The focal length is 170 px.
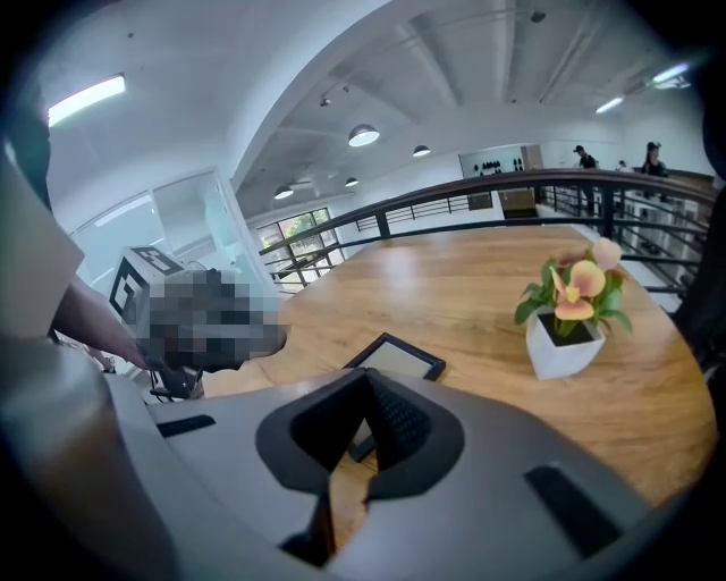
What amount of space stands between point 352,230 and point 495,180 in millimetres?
6570

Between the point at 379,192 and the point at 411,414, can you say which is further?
the point at 379,192

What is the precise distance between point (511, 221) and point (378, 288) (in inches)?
29.04

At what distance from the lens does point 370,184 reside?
5.805 meters

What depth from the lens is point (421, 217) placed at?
5630 millimetres

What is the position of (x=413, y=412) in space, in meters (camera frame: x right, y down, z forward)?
(0.020, 0.052, 0.061)

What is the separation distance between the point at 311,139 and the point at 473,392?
4952 mm

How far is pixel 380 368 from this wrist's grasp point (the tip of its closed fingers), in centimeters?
13.5

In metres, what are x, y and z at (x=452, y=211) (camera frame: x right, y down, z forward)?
(2.895, -2.503, 5.092)

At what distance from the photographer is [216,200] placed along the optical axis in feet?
6.206

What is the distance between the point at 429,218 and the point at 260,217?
531.8 centimetres

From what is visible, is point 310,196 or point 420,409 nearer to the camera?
point 420,409

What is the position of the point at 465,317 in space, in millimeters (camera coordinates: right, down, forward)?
(170, 52, 263)

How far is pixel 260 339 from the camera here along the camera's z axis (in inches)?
5.71

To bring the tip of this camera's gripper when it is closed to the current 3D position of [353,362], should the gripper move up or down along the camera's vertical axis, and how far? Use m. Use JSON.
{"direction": "down", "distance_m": 0.060}

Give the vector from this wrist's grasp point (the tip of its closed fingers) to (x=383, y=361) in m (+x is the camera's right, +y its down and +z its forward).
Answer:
(0.034, 0.054, 0.126)

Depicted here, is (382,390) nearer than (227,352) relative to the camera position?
Yes

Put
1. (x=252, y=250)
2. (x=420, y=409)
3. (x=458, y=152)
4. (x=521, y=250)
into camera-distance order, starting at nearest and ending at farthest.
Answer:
(x=420, y=409)
(x=521, y=250)
(x=252, y=250)
(x=458, y=152)

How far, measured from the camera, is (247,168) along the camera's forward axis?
1.757 metres

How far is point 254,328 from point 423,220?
20.740ft

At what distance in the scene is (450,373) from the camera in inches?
7.42

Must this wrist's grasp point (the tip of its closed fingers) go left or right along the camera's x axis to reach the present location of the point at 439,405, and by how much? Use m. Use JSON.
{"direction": "right", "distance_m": 0.037}

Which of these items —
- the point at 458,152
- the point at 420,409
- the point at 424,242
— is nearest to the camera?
the point at 420,409

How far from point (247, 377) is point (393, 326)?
311 mm

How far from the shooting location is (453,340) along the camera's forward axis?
0.762 ft

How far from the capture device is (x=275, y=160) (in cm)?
345.1

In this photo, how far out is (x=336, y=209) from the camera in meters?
6.038
